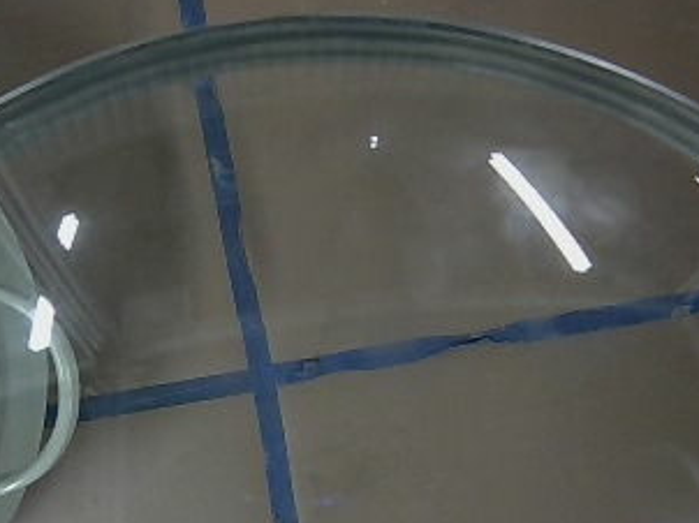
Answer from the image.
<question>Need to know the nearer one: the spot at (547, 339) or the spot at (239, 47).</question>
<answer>the spot at (239, 47)</answer>
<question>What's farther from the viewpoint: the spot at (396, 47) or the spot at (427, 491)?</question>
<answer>the spot at (427, 491)</answer>
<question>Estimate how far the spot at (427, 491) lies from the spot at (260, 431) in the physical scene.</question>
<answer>~75 mm</answer>
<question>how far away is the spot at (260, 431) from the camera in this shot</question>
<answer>~452 mm</answer>
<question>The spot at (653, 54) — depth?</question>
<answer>~450 mm</answer>
